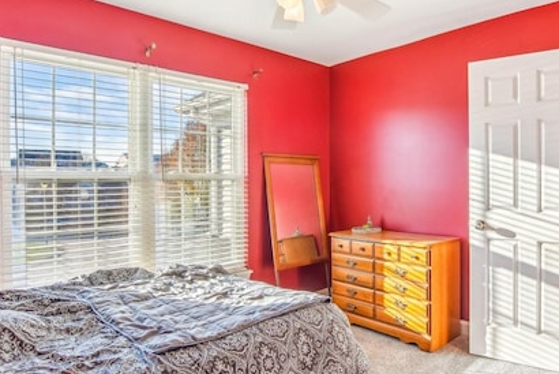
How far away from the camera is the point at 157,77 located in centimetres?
317

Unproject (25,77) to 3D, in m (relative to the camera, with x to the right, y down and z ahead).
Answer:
(-1.51, -0.67, 2.70)

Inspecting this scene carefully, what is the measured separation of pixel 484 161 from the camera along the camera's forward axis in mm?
2695

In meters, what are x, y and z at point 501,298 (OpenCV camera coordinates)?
(1.57, 0.79, 2.63)

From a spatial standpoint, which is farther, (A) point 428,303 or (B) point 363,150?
(B) point 363,150

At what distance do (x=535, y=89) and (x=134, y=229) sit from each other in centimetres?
296

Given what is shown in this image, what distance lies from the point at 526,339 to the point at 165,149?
2.94 m

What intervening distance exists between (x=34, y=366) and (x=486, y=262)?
259cm

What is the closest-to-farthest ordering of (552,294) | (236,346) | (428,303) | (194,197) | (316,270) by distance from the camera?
(236,346) → (552,294) → (428,303) → (194,197) → (316,270)

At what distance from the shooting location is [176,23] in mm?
3258

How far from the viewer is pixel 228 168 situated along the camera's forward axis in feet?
11.7

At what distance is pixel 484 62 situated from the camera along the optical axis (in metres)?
2.67

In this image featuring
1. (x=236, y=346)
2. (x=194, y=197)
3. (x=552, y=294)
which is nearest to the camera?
(x=236, y=346)

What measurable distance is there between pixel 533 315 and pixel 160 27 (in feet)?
11.1

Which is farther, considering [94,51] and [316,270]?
[316,270]

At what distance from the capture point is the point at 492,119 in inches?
104

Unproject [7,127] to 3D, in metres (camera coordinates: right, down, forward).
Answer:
(-1.57, -0.35, 2.65)

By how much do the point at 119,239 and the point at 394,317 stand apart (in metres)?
2.12

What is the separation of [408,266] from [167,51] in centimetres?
247

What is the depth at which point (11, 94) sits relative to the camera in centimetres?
266

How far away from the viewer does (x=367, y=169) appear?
3.88 m

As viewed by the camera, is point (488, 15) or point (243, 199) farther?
point (243, 199)

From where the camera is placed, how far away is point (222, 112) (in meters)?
3.54
